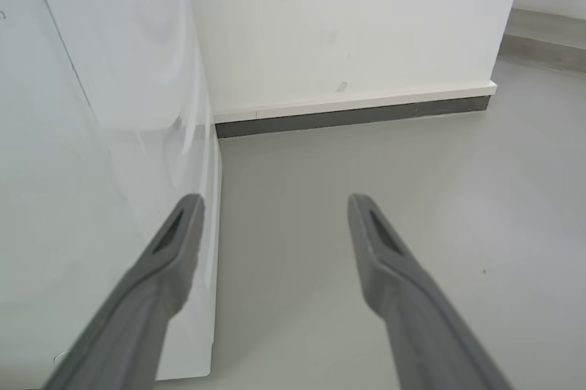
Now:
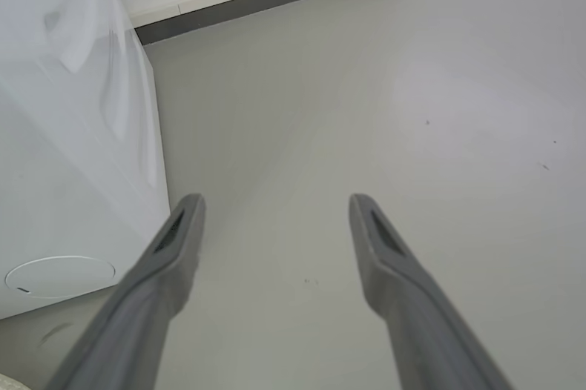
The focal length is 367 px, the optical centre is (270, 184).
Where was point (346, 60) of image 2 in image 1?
[406, 188]
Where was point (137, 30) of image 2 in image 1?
[217, 125]
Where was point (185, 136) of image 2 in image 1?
[241, 233]
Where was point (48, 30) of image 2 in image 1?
[164, 145]
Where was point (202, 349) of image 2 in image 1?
out of view
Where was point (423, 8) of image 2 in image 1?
[486, 150]
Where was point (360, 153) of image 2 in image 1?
hidden
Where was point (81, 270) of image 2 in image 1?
hidden
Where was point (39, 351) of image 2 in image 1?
out of view
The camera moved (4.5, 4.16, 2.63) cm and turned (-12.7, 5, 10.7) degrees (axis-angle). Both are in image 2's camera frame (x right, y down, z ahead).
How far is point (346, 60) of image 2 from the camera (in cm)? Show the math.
Match in image 1: (406, 188)
Lens distortion: small
Corrected for the turn = (406, 188) rotated by (12.7, -5, -10.7) degrees = (365, 84)
Disparity in y = 84 - 60 = 24 px
Pixels from centre = 84 - 184 = -100 px
Depth = (focal length * move down - pixels from centre * move ahead) / disparity = (367 * 4.16 - (-100) * 2.63) / 24 = (1526.72 - (-263)) / 24 = 1789.72 / 24 = 74.6 cm
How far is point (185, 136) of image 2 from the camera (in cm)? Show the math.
Match in image 1: (241, 233)
Lens distortion: small
Corrected for the turn = (241, 233) rotated by (12.7, -5, -10.7) degrees = (211, 159)
Disparity in x = 211 - 185 = 26 px
Pixels from centre = 211 - 270 = -59 px
Depth = (focal length * move right - pixels from centre * move ahead) / disparity = (367 * 4.5 - (-59) * 2.63) / 26 = (1651.5 - (-155.17)) / 26 = 1806.67 / 26 = 69.5 cm
